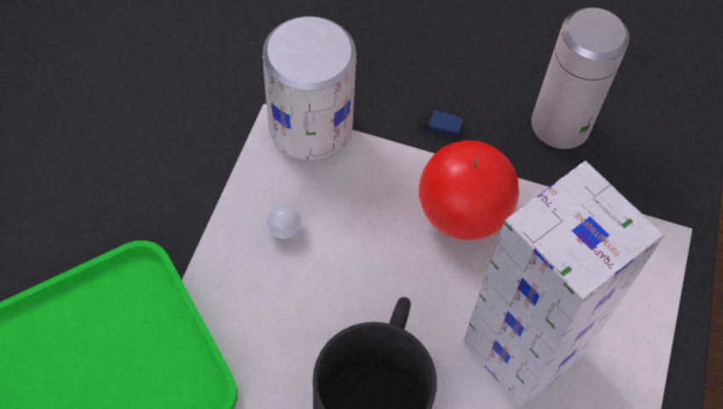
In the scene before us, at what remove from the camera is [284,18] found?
0.920 m

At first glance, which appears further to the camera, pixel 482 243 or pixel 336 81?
pixel 482 243

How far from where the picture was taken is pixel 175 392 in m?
0.731

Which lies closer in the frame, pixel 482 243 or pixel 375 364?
pixel 375 364

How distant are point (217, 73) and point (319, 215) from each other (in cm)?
17.5

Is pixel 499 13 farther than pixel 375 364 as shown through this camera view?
Yes

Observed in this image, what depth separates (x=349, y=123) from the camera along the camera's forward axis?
825mm

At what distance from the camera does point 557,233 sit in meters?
0.584

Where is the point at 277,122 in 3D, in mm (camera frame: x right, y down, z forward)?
(-70, -68, 805)

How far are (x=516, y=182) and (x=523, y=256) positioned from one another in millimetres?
185

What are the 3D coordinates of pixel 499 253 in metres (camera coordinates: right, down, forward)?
(0.088, 0.031, 0.620)

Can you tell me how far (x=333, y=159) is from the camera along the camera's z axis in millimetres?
842

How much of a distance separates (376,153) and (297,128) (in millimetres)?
86

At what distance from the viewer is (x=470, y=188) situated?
0.749 meters

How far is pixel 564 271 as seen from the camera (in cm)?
57.2

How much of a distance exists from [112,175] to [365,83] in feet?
0.789

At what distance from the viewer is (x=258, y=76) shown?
0.885 m
